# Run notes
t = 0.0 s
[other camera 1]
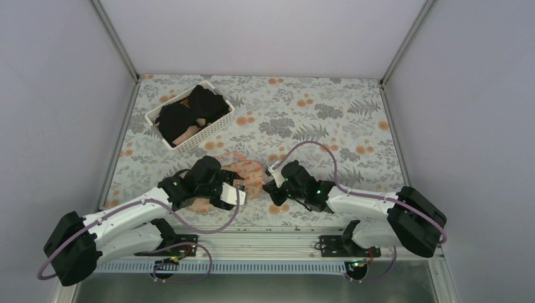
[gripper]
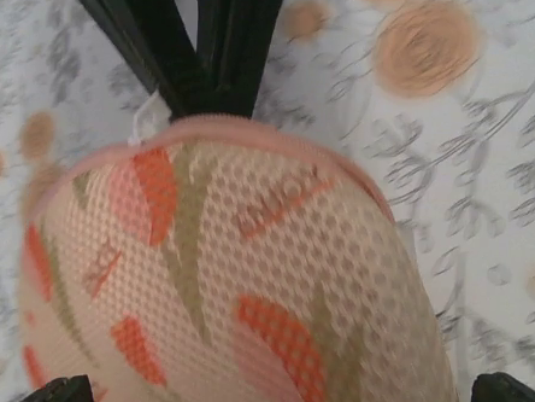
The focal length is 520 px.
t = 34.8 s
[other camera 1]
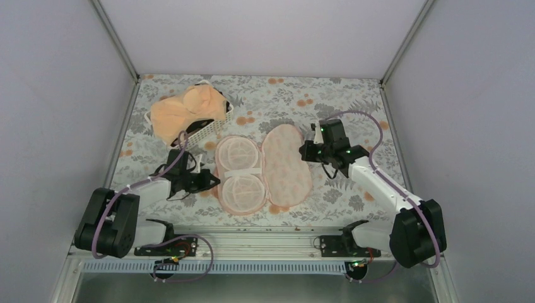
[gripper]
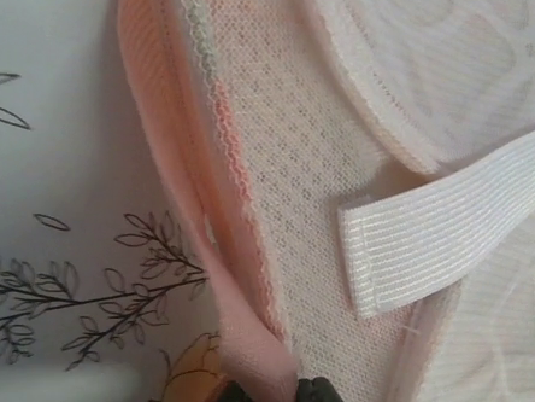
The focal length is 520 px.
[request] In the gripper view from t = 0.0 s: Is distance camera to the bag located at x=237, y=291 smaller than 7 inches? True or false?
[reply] true
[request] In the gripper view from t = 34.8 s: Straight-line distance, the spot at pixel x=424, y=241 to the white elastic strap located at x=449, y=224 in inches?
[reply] about 0.4 inches
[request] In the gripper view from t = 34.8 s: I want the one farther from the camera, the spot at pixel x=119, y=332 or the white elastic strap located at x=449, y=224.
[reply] the white elastic strap located at x=449, y=224
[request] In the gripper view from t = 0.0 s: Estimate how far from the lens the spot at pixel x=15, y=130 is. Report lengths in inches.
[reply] about 12.0 inches
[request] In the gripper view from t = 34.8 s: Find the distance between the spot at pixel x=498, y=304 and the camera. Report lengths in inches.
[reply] about 6.4 inches
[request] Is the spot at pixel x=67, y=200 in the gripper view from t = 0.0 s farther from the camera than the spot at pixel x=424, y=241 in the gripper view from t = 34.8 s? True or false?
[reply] true
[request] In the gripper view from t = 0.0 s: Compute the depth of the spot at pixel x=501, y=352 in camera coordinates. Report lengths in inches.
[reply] about 6.4 inches
